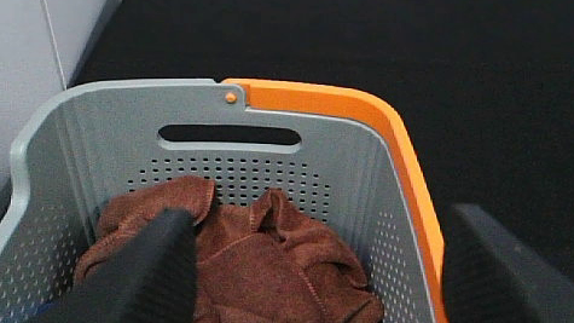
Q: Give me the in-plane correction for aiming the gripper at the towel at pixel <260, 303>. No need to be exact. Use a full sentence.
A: The alignment correction needed for the towel at pixel <260, 303> in the gripper frame is 4 cm left and 23 cm down.
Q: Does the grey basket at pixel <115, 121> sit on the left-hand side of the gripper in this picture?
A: yes
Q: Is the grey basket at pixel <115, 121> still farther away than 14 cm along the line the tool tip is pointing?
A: yes
